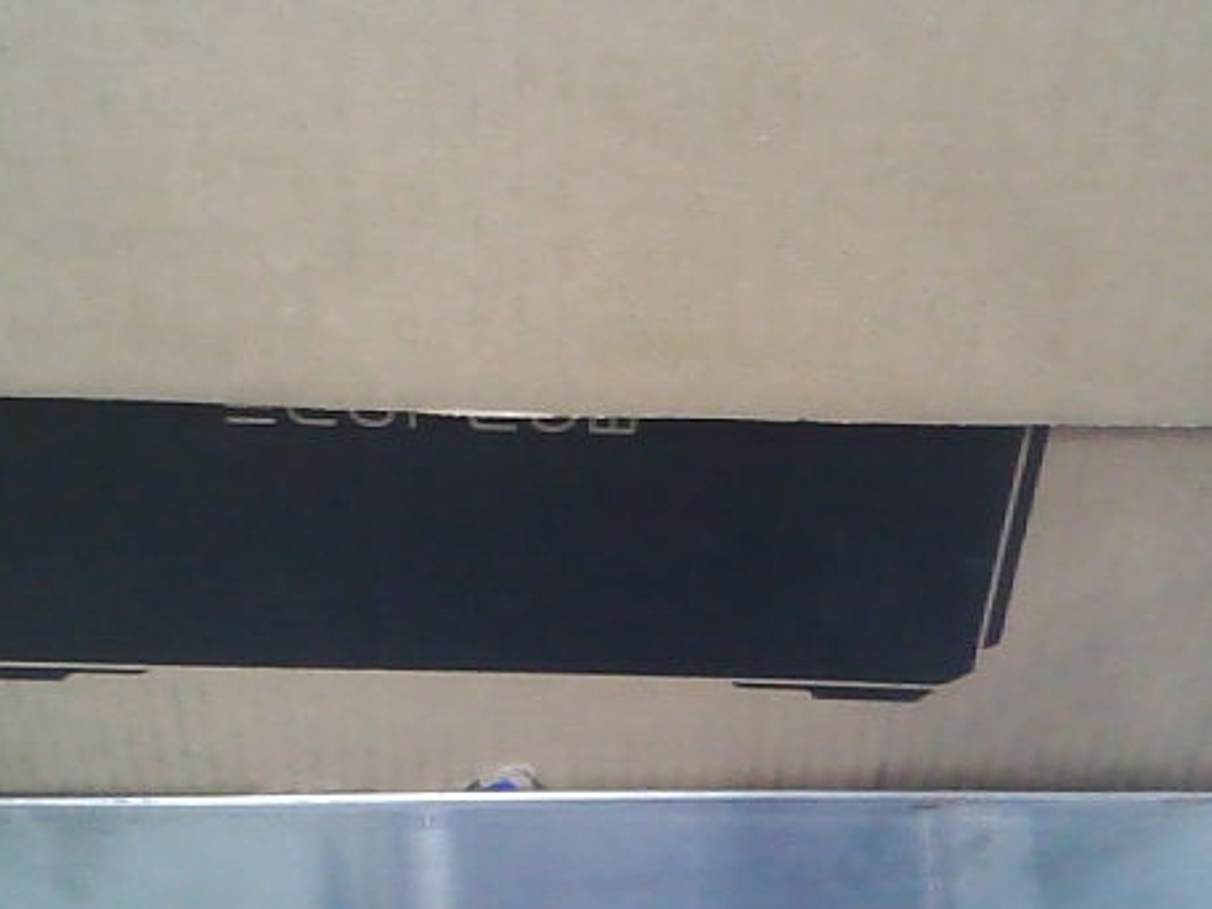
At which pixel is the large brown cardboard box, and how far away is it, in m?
(552, 319), 0.240 m
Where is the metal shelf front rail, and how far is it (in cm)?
(298, 907), 33.7 cm
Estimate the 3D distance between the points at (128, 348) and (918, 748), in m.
0.20
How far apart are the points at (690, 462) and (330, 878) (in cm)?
14.9
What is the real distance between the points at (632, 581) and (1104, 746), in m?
0.12
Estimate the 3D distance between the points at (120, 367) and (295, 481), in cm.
4.4
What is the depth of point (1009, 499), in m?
0.28
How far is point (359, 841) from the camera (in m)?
0.32
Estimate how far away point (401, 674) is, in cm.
30.0
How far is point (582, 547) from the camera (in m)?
0.28
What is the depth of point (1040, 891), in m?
0.33
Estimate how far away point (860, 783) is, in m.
0.32
